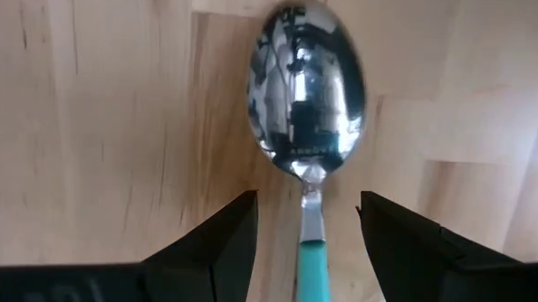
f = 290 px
To reach the teal handle located at x=312, y=276, how far do I go left or right, up or down, forward or back? Should be 0.1 cm left, 2.1 cm down and 1.6 cm back.
